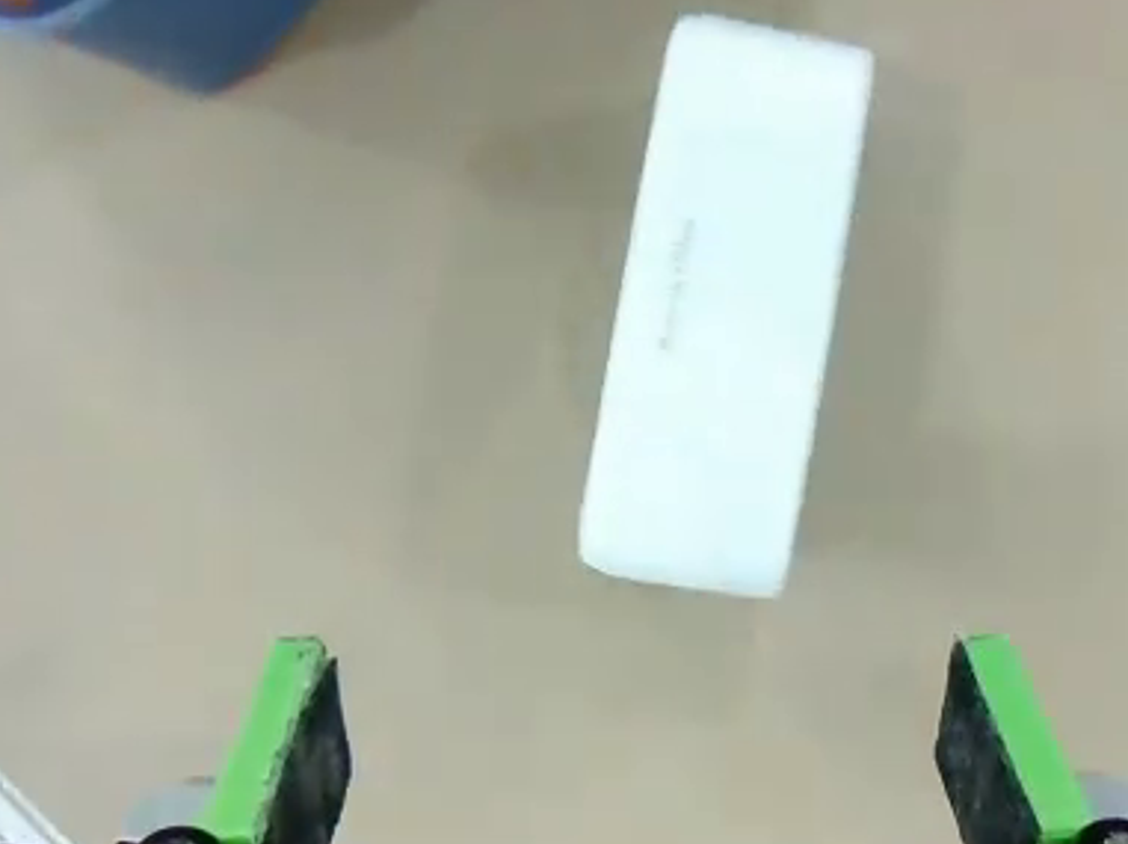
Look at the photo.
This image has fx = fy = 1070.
Q: Width across the white block seen at (756, 146), please.
A: 47 mm
Q: Can you estimate how long the white block seen at (756, 146) is?
A: 130 mm
